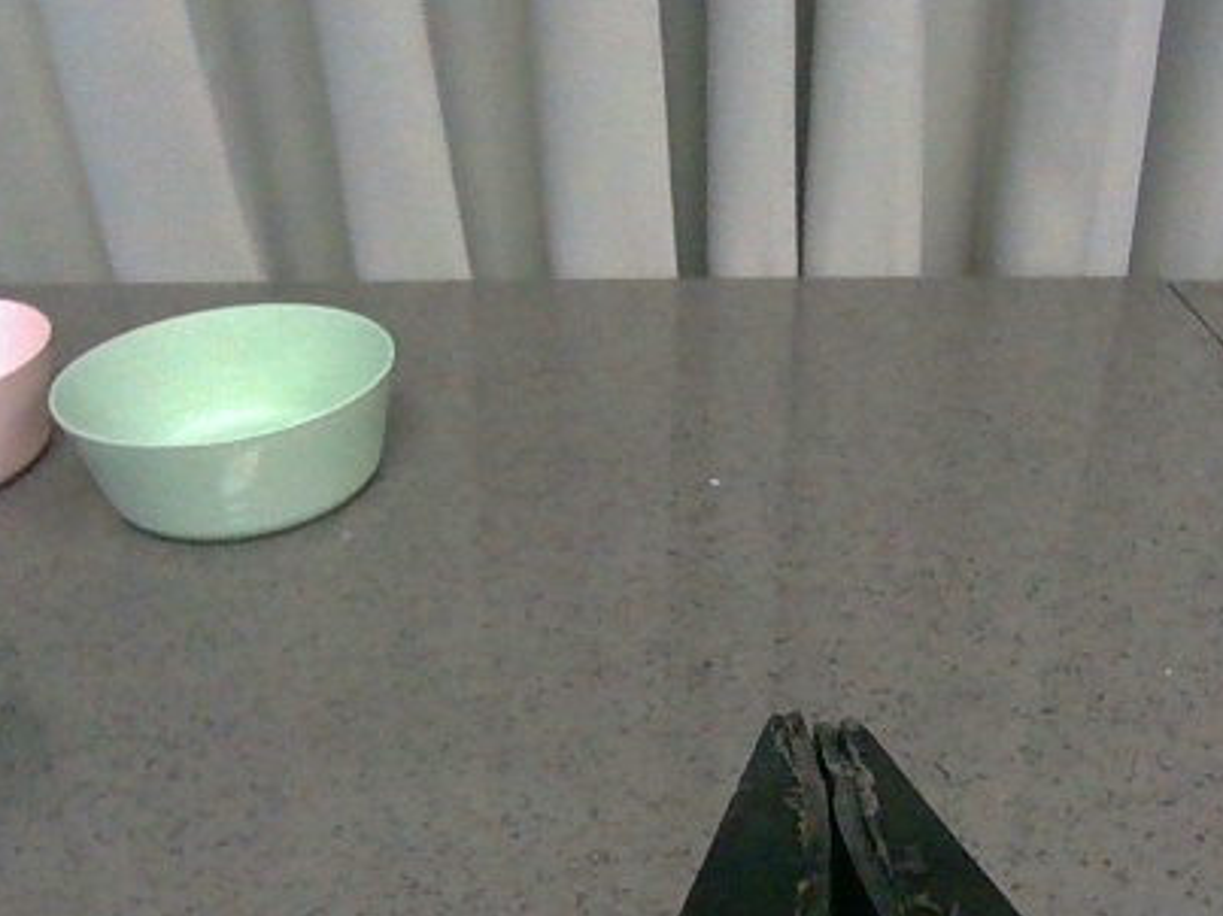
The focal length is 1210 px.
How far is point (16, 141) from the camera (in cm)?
61.5
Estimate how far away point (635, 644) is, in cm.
36.1
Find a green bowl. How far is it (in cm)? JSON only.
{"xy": [223, 389], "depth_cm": 48.1}
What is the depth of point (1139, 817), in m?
0.298
